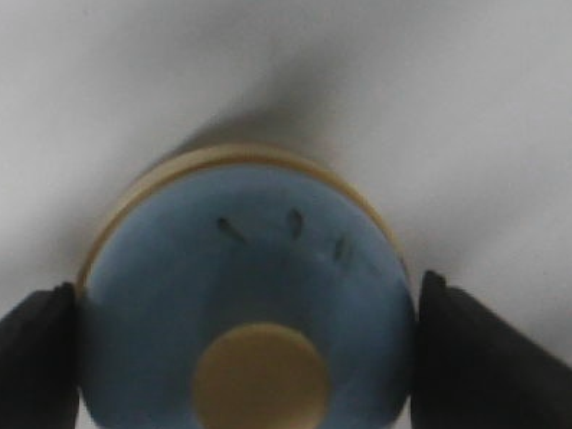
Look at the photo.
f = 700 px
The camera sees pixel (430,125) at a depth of 160mm.
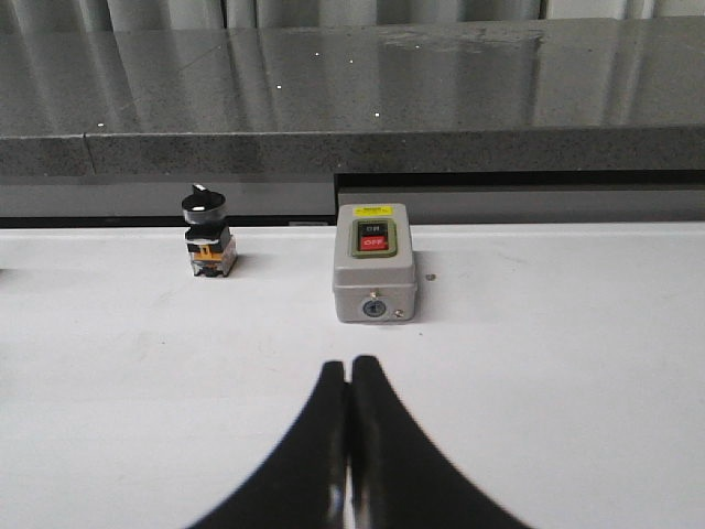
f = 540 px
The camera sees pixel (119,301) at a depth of 430mm.
